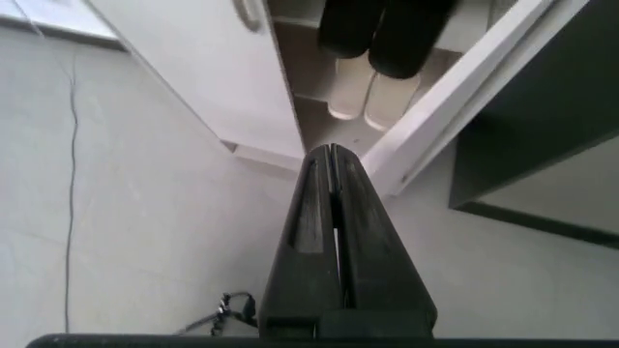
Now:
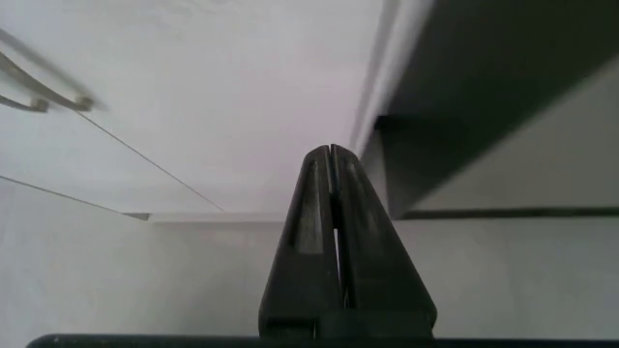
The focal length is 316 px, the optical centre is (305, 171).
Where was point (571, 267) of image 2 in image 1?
out of view
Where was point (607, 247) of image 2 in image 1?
out of view
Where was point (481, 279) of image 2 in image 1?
[525, 289]
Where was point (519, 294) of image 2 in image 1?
[561, 315]
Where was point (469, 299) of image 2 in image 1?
[508, 303]
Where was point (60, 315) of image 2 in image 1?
[152, 210]
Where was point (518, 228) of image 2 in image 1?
[579, 254]
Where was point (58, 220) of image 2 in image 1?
[164, 134]
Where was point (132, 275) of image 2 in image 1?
[214, 194]
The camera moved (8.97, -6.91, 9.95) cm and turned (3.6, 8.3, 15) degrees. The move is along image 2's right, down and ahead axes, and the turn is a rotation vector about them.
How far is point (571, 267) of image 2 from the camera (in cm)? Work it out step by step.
In image 1: out of view, so can't triangulate
Depth by eye ≈ 94.3 cm
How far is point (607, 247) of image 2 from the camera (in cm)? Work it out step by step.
In image 1: out of view, so can't triangulate
Depth by eye ≈ 95.0 cm
